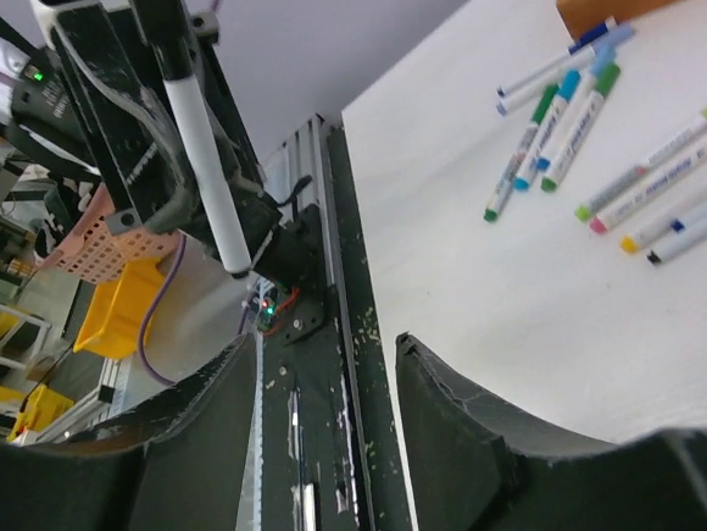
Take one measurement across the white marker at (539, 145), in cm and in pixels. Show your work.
Physical span ≈ 12.2 cm
Edge pixels: (518, 190), (576, 71)
Apparent span = √((576 - 518)² + (190 - 71)²) = 132 px
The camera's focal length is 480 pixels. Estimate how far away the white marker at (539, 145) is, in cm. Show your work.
Depth = focal length × physical span / apparent span = 480 × 12.2 / 132 = 44.4 cm
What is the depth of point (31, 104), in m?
0.273
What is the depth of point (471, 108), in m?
0.511
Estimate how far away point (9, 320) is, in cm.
423.5
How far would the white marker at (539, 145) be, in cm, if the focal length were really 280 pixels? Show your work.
Depth = focal length × physical span / apparent span = 280 × 12.2 / 132 = 25.9 cm
